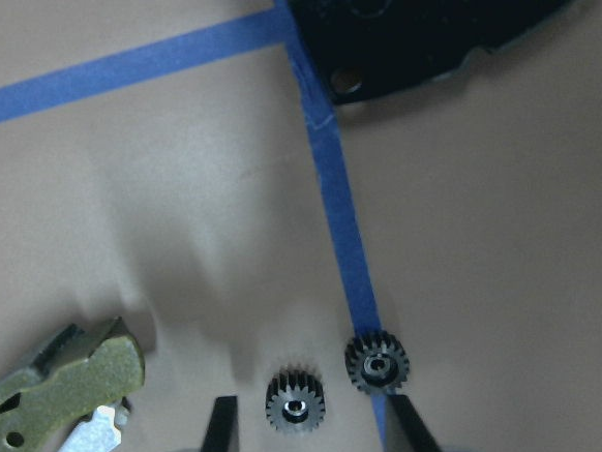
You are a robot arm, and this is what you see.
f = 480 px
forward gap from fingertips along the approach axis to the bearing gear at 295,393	1.3 centimeters
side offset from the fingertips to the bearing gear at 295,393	left 0.5 centimeters
